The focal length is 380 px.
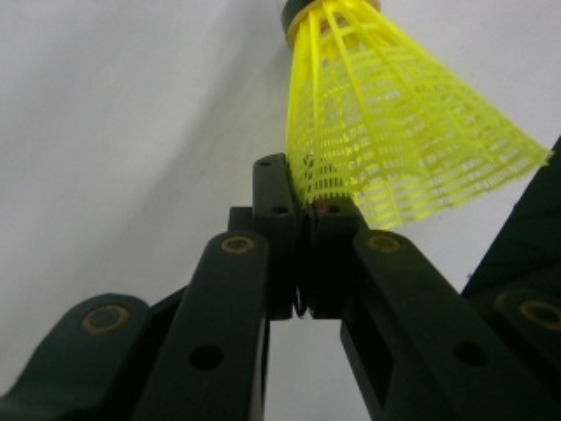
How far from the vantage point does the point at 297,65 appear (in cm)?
10.5

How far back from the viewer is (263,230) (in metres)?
0.086

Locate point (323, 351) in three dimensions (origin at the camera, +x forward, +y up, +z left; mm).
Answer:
(153, -57, -17)

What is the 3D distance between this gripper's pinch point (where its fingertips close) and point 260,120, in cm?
4.0

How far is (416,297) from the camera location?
0.065m

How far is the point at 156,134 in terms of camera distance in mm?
128

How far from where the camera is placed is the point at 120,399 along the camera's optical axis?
0.050m

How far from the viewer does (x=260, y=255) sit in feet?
0.249

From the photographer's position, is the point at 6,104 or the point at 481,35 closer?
the point at 6,104

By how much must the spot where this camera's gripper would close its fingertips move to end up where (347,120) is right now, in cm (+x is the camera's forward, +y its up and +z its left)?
(-1.1, 1.8, -1.5)

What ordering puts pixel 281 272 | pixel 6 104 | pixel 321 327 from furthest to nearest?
1. pixel 321 327
2. pixel 6 104
3. pixel 281 272

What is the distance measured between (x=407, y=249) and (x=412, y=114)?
36 mm

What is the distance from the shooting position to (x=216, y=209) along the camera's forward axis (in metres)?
0.136

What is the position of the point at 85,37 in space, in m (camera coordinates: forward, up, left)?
(0.119, 0.055, 0.062)

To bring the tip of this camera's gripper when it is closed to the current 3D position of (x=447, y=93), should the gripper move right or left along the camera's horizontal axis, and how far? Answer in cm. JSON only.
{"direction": "right", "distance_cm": 4.0}

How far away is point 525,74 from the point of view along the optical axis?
160 mm

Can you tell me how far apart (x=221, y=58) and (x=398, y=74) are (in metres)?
0.063

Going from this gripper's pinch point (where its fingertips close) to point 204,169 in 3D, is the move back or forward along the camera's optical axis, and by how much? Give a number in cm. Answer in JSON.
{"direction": "forward", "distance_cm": 2.5}

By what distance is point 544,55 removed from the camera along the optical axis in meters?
0.161

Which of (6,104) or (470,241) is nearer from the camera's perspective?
(6,104)

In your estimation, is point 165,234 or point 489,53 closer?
point 165,234

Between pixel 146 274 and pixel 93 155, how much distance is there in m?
0.044

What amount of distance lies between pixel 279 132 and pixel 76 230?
0.078 meters

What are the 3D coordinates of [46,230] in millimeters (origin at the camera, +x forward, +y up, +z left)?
(123, -7, 77)

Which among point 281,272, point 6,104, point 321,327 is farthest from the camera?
point 321,327

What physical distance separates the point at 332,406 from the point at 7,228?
137mm
